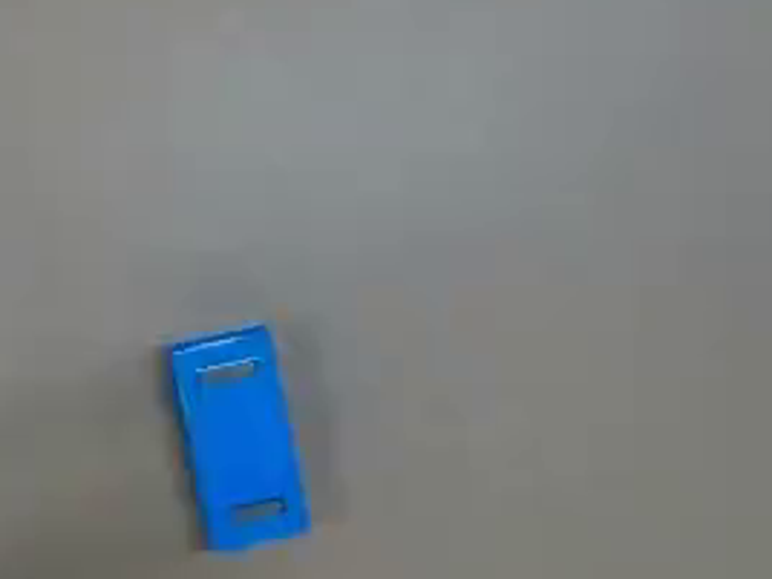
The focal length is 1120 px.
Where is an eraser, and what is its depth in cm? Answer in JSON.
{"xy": [240, 436], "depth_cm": 55.9}
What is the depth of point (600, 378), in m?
0.594
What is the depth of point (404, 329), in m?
0.590
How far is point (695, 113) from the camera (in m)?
0.589
